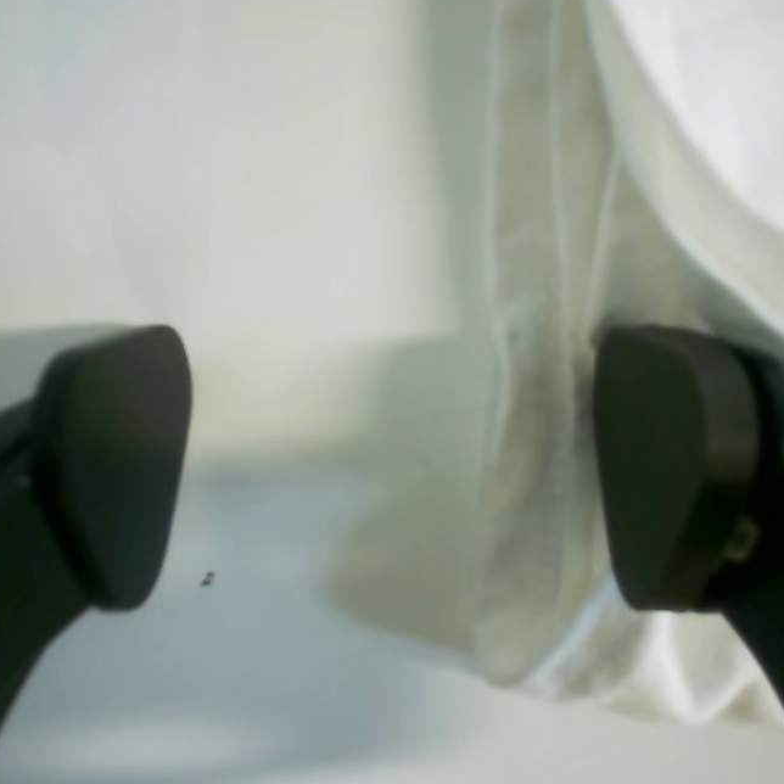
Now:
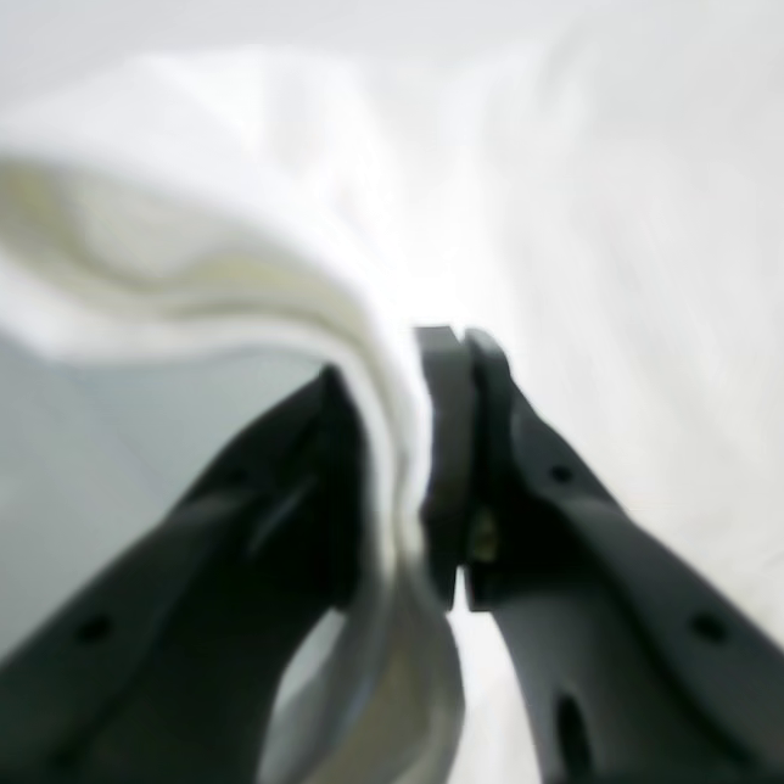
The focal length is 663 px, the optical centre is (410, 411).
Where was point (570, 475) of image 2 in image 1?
on the gripper
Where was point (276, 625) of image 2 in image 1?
on the gripper
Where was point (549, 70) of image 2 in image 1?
out of view
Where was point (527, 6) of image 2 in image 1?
out of view
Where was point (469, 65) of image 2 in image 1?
out of view
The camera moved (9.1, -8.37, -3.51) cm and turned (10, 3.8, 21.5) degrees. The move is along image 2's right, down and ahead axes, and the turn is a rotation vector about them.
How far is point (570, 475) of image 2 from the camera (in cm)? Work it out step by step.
Same point in image 1: it moves with the camera, so can't triangulate
Depth by eye ~ 8.8 cm
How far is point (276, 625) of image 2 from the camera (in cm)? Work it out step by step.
Same point in image 1: it moves with the camera, so can't triangulate
Depth by eye ~ 8.7 cm
